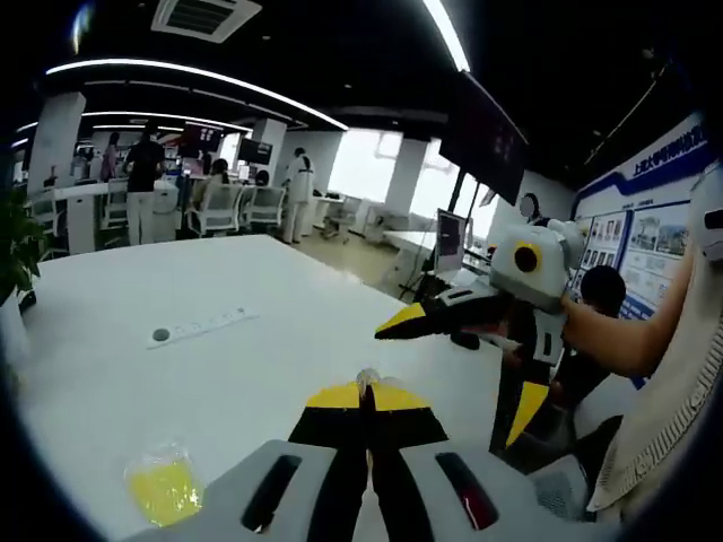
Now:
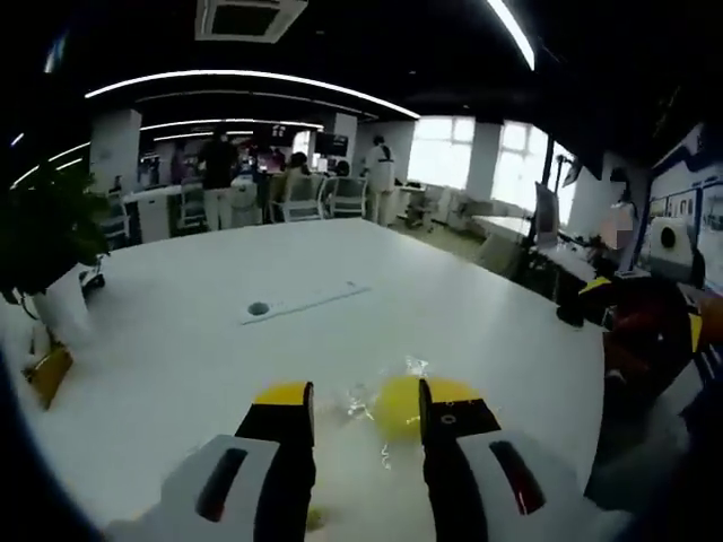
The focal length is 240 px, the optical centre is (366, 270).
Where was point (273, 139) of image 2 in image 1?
[200, 143]
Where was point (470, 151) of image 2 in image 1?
[393, 166]
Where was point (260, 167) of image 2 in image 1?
[184, 171]
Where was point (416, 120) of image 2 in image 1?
[344, 131]
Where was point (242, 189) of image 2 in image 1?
[164, 193]
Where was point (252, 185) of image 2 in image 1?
[174, 190]
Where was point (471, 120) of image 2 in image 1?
[398, 135]
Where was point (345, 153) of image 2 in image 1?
[267, 161]
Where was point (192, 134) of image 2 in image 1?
[128, 126]
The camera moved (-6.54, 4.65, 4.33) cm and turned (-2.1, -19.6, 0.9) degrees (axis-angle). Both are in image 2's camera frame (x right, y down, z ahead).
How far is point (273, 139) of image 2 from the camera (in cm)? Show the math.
Match in image 1: (200, 143)
Lens distortion: too large to triangulate
Depth ~ 277.5 cm
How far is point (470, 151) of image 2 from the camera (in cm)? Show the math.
Match in image 1: (393, 166)
Lens distortion: too large to triangulate
Depth ~ 434.2 cm
